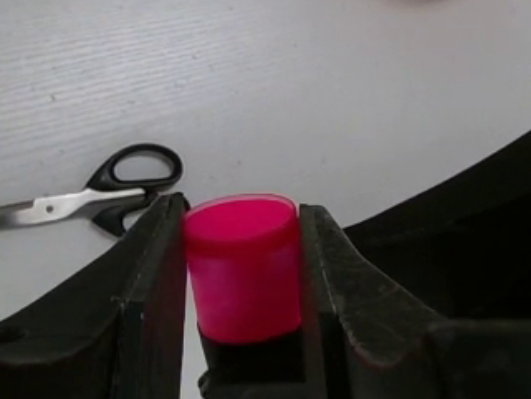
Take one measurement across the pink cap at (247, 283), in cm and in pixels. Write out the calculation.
True size ≈ 3.4 cm
Endpoints: (238, 195), (253, 342)
Size in pixels = √((253 − 238)² + (342 − 195)²) = 148 px
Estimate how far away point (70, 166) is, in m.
0.399
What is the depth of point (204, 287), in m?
0.142
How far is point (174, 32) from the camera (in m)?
0.451
